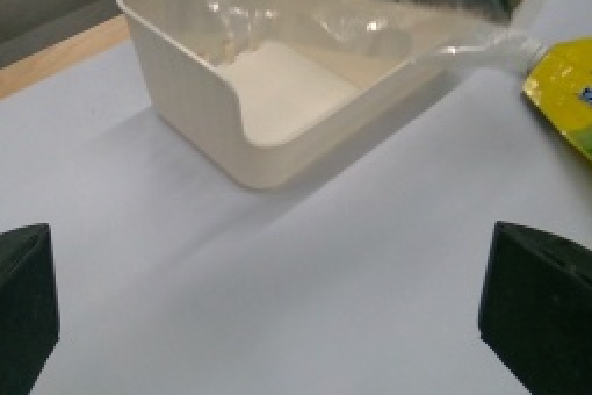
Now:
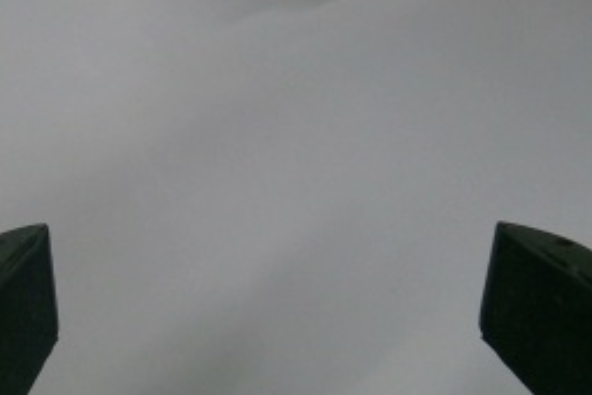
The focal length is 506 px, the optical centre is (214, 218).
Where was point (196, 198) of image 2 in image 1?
out of view
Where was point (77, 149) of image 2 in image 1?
[96, 375]
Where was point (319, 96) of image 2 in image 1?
[281, 307]
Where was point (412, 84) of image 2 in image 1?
[354, 288]
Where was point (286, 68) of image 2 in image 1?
[255, 280]
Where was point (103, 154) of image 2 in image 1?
[116, 378]
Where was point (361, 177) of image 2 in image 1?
[316, 385]
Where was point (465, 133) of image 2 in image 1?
[397, 334]
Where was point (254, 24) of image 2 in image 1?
[227, 236]
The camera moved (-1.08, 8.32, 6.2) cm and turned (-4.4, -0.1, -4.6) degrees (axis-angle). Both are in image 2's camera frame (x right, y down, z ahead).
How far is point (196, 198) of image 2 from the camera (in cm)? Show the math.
Same point in image 1: out of view, so can't triangulate
Depth ≈ 18.9 cm
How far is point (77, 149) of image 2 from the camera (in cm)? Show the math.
Same point in image 1: (96, 375)
Lens distortion: small
Without the rotation = (96, 375) rotated by (4.4, 0.1, 4.6) degrees = (89, 324)
Parallax in y = 324 - 149 = 175 px
Pixels from centre = 324 - 218 = 106 px
Depth = (focal length · move down - pixels from centre · move ahead) / parallax = (506 · 8.32 - 106 · 6.2) / 175 = (4209.92 - 657.2) / 175 = 3552.72 / 175 = 20.3 cm
